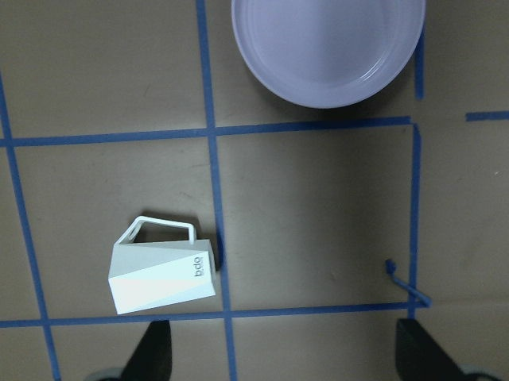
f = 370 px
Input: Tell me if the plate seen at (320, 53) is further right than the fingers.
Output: Yes.
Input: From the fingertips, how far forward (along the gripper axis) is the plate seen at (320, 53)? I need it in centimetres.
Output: Close to 26.2 centimetres.
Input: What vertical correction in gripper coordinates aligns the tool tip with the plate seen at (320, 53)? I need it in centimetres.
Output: Move 18.3 centimetres up.
